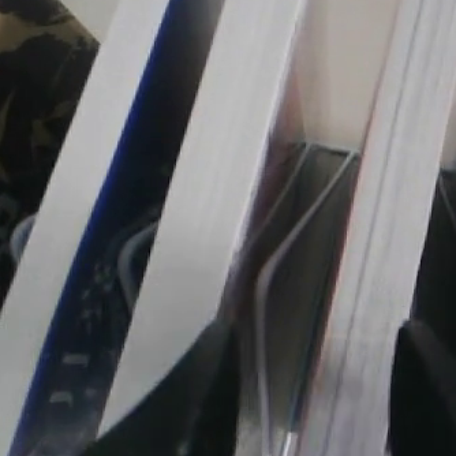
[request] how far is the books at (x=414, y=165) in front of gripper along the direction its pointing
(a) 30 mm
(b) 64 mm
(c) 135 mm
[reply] (a)
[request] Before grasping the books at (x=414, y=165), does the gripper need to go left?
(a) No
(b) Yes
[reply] (a)
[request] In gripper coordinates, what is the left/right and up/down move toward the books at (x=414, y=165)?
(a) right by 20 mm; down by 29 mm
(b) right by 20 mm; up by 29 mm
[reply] (b)
